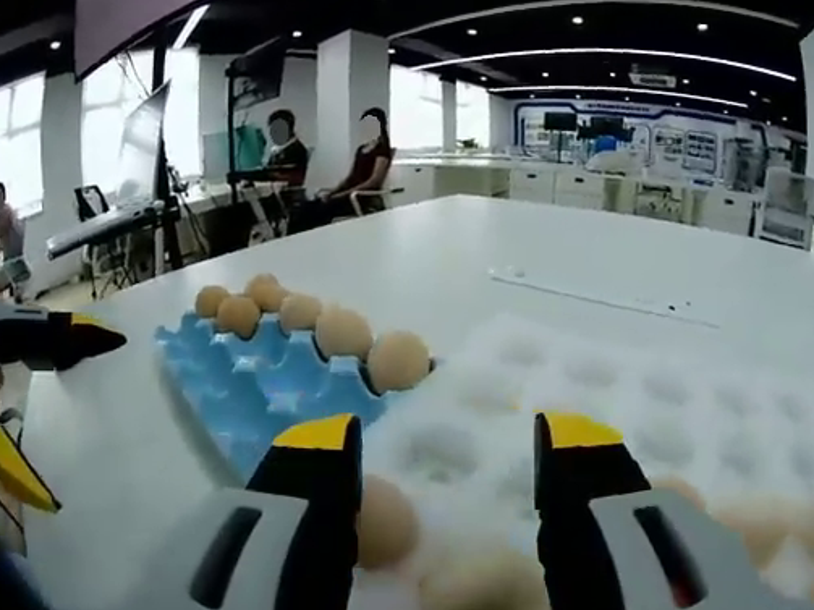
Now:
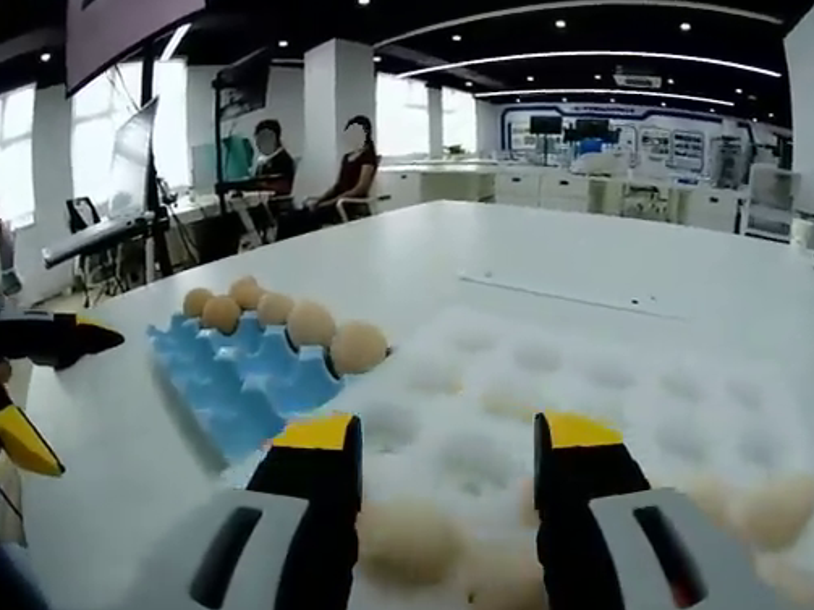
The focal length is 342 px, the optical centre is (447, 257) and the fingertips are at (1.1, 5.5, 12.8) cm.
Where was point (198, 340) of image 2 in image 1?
[213, 347]
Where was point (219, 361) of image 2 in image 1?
[238, 373]
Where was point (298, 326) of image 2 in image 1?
[328, 333]
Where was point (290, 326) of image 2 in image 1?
[318, 332]
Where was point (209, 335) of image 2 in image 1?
[226, 341]
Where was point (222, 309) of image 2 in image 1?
[239, 310]
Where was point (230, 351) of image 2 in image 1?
[251, 362]
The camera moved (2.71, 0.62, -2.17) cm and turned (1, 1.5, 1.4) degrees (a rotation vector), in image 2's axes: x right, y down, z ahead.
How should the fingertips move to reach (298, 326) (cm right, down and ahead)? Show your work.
Same point in image 1: (328, 333)
Lens distortion: too large to triangulate
Depth ≈ 24.7 cm
Right of the camera ≈ -11.7 cm
Down from the camera ≈ 5.4 cm
Offset = (right, down, depth) - fingertips = (-11.7, 5.4, 24.7) - (1.1, 5.5, 12.8) = (-12.8, -0.1, 11.9) cm
Between the fingers? no
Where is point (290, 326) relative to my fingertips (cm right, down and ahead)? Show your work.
Same point in image 1: (318, 332)
Lens distortion: too large to triangulate
Depth ≈ 25.0 cm
Right of the camera ≈ -12.5 cm
Down from the camera ≈ 5.5 cm
Offset = (right, down, depth) - fingertips = (-12.5, 5.5, 25.0) - (1.1, 5.5, 12.8) = (-13.6, 0.0, 12.2) cm
Between the fingers? no
